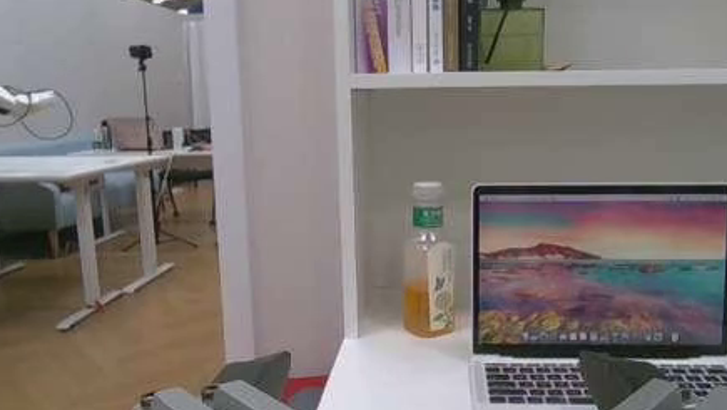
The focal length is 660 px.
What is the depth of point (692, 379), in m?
0.712
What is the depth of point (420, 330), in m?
0.880
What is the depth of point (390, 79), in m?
0.814
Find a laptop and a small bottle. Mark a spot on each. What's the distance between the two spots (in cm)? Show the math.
Laptop: at (619, 271), depth ≈ 76.4 cm
Small bottle: at (428, 255), depth ≈ 85.3 cm
Offset across the image ≈ 21.9 cm
Depth offset = 85.3 - 76.4 = 8.9 cm
Straight-line distance = √(offset across the image² + depth offset²) = √(21.9² + 8.9²) = 23.6 cm
